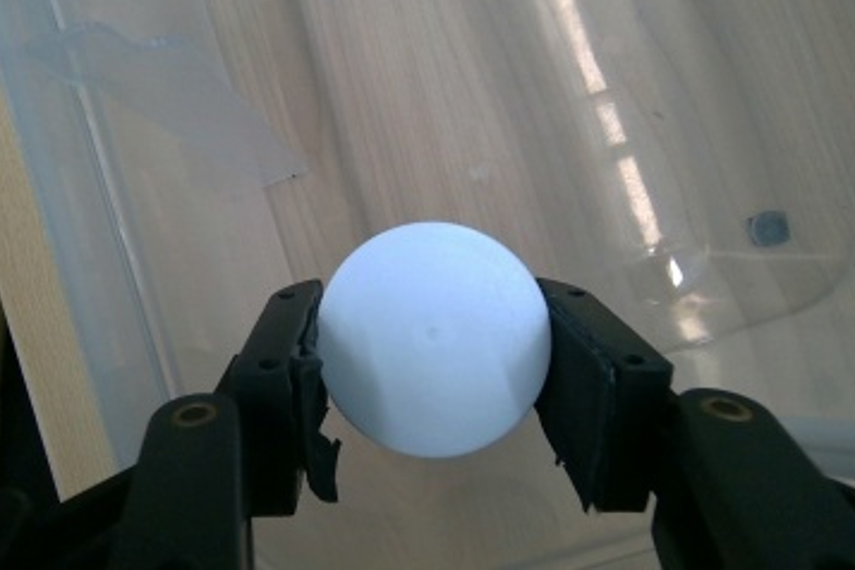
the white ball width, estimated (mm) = 36
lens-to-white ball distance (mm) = 78
